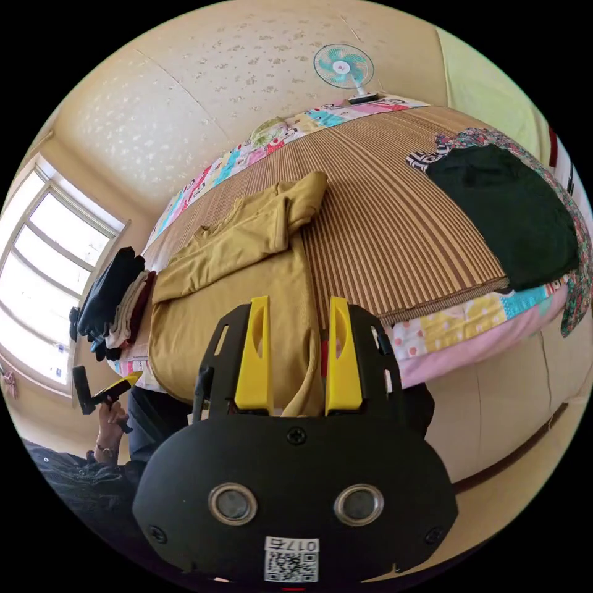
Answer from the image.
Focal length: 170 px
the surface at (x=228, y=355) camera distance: 7.6 centimeters
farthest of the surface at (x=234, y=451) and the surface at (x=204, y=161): the surface at (x=204, y=161)
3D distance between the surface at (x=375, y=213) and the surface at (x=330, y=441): 29.8 centimeters
